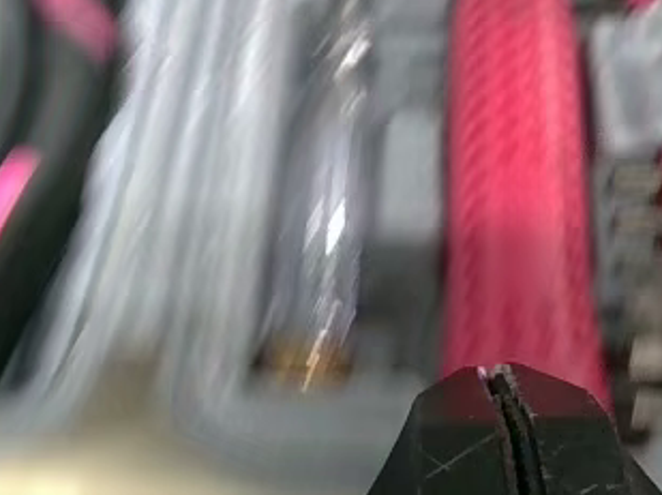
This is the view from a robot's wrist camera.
| est. distance the surface at <581, 493> to the surface at <637, 211> (millimeters) | 71 |
| range to the surface at <258, 118> (millimeters) | 140 |
| the surface at <637, 211> z distance from camera (millimeters) | 126 |
| the surface at <33, 292> camera range (millimeters) | 117 |
| the surface at <125, 401> depth (from camera) (millimeters) | 117 |
| the surface at <157, 247> vs the surface at <581, 493> farther | surface at <157, 247> |
| distance the surface at <258, 118> to the surface at <157, 247> (millimeters) | 30 |
